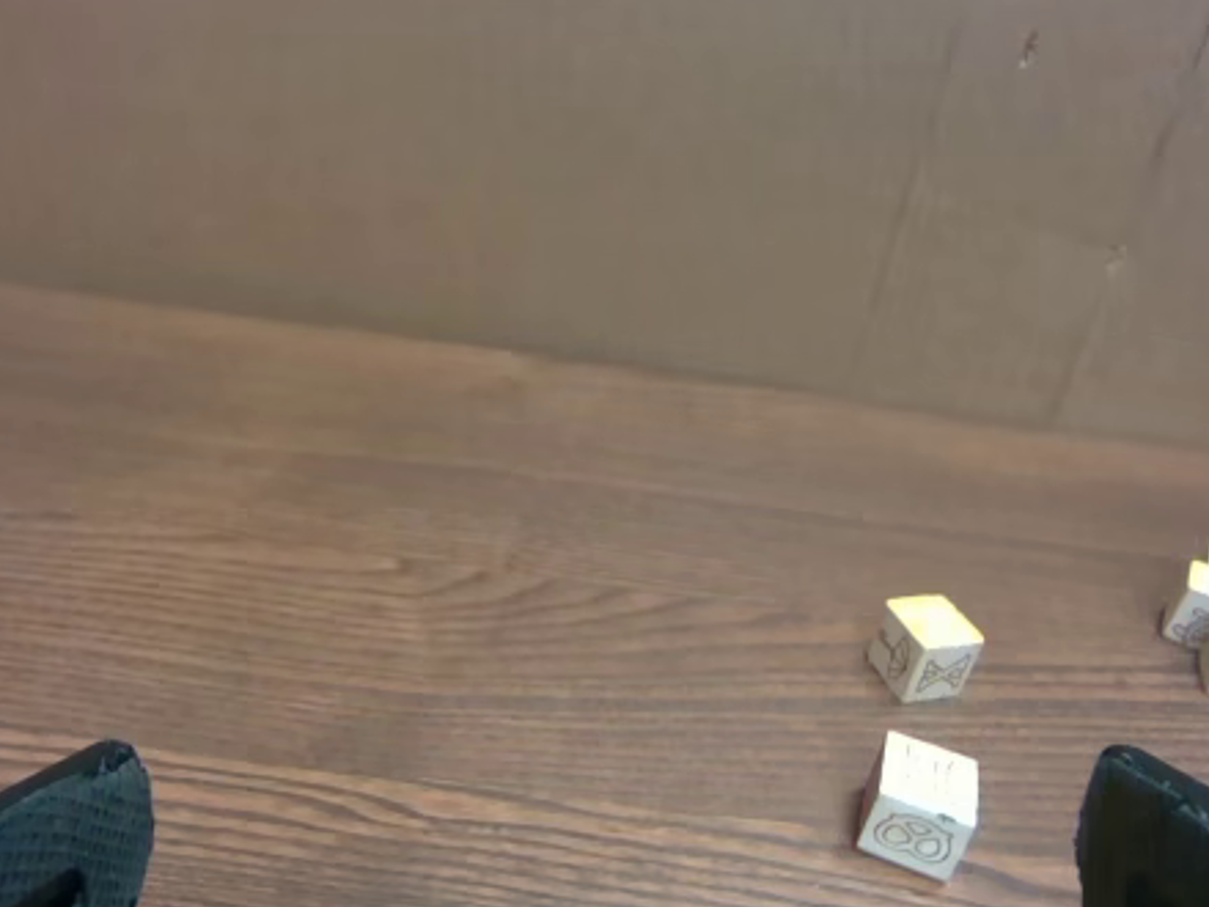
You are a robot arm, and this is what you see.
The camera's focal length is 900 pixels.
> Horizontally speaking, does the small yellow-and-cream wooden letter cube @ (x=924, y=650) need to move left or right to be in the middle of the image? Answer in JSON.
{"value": "left"}
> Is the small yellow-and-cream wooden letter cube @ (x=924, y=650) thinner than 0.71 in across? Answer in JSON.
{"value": false}
